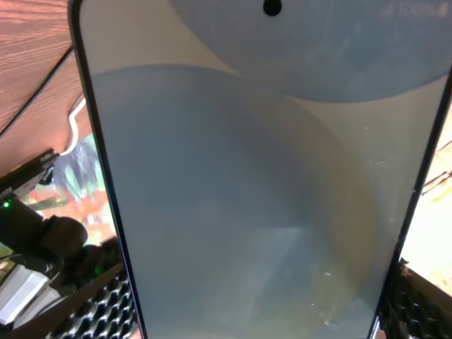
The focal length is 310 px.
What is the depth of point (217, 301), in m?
0.087
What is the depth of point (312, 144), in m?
0.066
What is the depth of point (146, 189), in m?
0.072
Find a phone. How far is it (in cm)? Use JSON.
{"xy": [267, 102], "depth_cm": 6.2}
